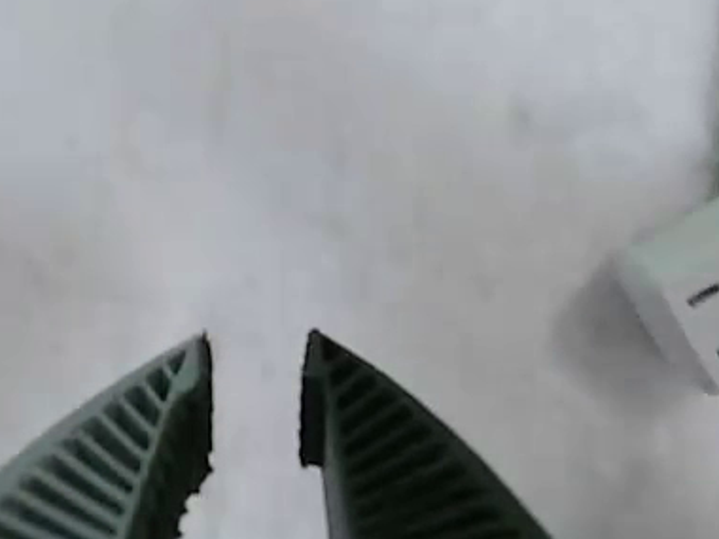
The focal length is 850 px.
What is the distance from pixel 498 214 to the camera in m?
0.195

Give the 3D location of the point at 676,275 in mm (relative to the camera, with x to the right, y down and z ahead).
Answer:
(68, 1, 195)

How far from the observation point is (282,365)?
0.642 feet

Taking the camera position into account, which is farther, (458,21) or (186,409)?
(458,21)

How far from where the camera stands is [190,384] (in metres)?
0.112

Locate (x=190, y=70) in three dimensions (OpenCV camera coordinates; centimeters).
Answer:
(-3.9, -4.6, 19.4)

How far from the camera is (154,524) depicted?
0.096 metres

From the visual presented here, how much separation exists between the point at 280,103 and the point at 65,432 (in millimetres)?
110

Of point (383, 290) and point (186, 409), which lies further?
point (383, 290)

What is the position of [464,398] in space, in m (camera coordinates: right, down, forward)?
(0.023, 0.028, 0.196)

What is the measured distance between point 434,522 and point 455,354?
101mm

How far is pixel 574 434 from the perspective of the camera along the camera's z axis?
196mm

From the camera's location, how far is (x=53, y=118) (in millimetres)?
194

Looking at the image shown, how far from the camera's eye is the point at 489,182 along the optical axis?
0.195 m

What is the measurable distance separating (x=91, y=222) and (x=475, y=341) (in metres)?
0.092

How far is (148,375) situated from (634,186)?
0.124 m

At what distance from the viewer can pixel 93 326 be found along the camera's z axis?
195mm

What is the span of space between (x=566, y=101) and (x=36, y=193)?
0.124 m

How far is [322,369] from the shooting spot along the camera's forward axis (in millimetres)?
124

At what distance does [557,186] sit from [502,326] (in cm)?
3.3
